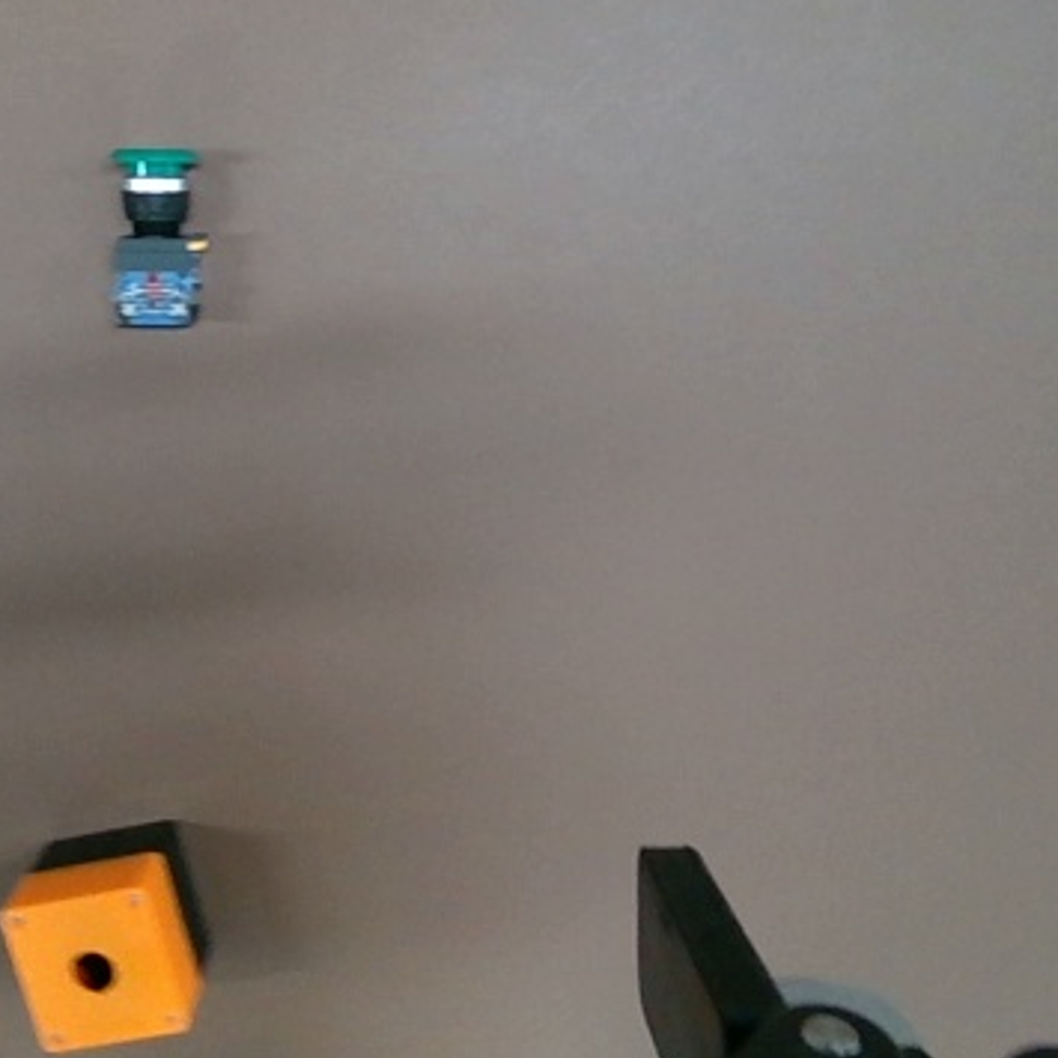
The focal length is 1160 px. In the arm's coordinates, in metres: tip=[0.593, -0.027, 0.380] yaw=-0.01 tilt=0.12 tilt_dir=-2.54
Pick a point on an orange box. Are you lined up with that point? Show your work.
Orange box: at (102, 949)
Going straight down, the gripper lands at: (424, 428)
Offset right in the image ≈ -0.151 m
Offset up in the image ≈ -0.238 m
Image right, in the arm's axes = (cos(yaw), sin(yaw)) = (cos(-0.01), sin(-0.01)) = (1.000, -0.010)
Image up, in the arm's axes = (-sin(yaw), cos(yaw)) = (0.010, 1.000)
Move = offset right · image right + offset up · image up = -0.151 · (1.000, -0.010) + (-0.238) · (0.010, 1.000) = (-0.153, -0.236) m
New position = tip + move = (0.593, -0.027) + (-0.153, -0.236) = (0.440, -0.263) m
Distance to move = √((-0.153)² + (-0.236)²) = 0.281 m
Lined up (within 0.02 m)? 0.281 ≥ 0.02, so no
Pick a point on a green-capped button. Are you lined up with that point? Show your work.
Green-capped button: at (156, 239)
Going straight down, the gripper lands at: (424, 428)
Offset right in the image ≈ -0.116 m
Offset up in the image ≈ 0.090 m
Image right, in the arm's axes = (cos(yaw), sin(yaw)) = (cos(-0.01), sin(-0.01)) = (1.000, -0.010)
Image up, in the arm's axes = (-sin(yaw), cos(yaw)) = (0.010, 1.000)
Move = offset right · image right + offset up · image up = -0.116 · (1.000, -0.010) + 0.090 · (0.010, 1.000) = (-0.115, 0.091) m
New position = tip + move = (0.593, -0.027) + (-0.115, 0.091) = (0.478, 0.064) m
Distance to move = √((-0.115)² + 0.091²) = 0.147 m
Lined up (within 0.02 m)? 0.147 ≥ 0.02, so no
